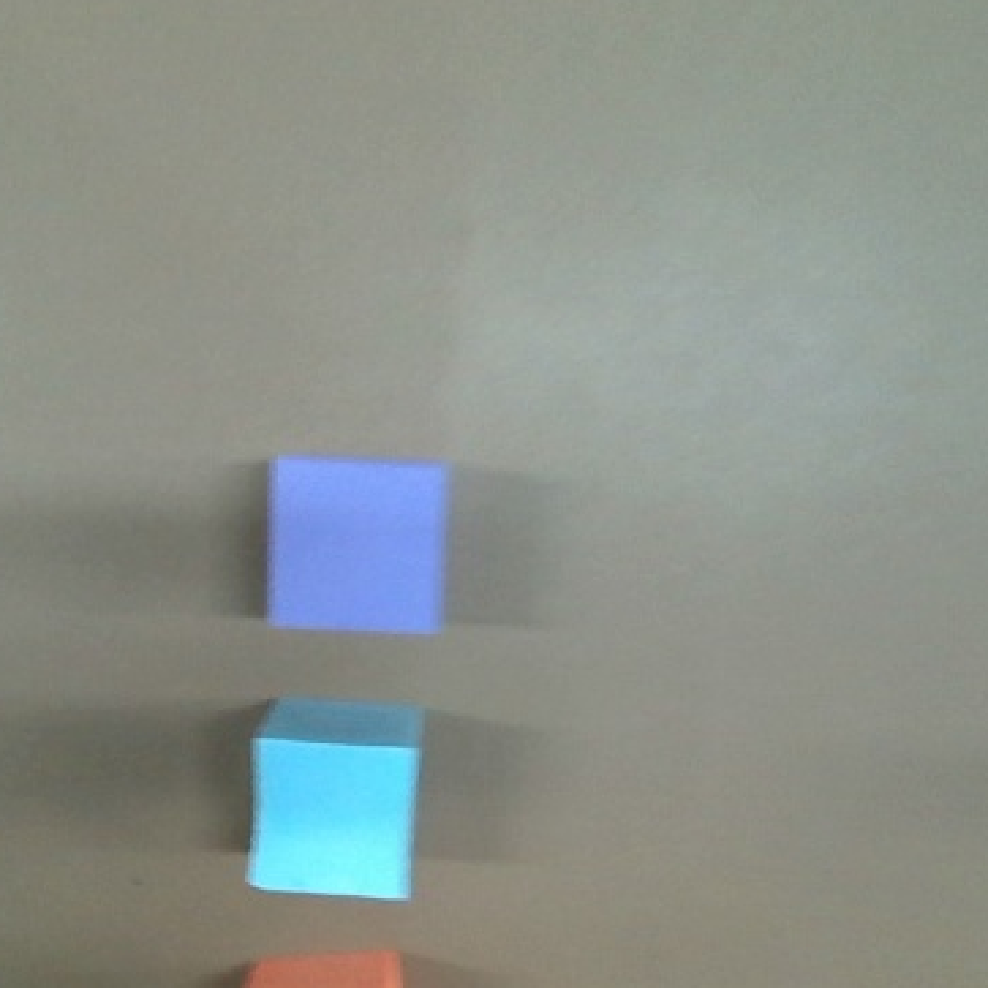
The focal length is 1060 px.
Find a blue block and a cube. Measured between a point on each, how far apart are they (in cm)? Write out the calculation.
Blue block: pixel (336, 760), depth ≈ 38.0 cm
Cube: pixel (360, 523), depth ≈ 35.9 cm
Offset across the image ≈ 8.3 cm
Depth offset = 38.0 − 35.9 = 2.1 cm
Total distance = √(offset across the image² + depth offset²) = √(8.3² + 2.1²) = 8.6 cm
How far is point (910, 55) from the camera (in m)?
0.386
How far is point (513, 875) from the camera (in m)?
0.454
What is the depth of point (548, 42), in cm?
38.4
